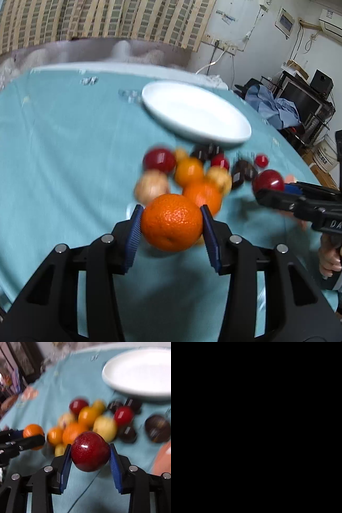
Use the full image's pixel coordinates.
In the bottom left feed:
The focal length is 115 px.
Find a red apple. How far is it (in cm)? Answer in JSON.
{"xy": [90, 451], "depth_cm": 9.8}
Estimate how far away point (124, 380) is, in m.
0.27
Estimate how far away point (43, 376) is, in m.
0.57
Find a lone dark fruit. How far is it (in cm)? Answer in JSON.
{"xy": [158, 428], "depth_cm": 13.7}
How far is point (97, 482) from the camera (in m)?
0.14
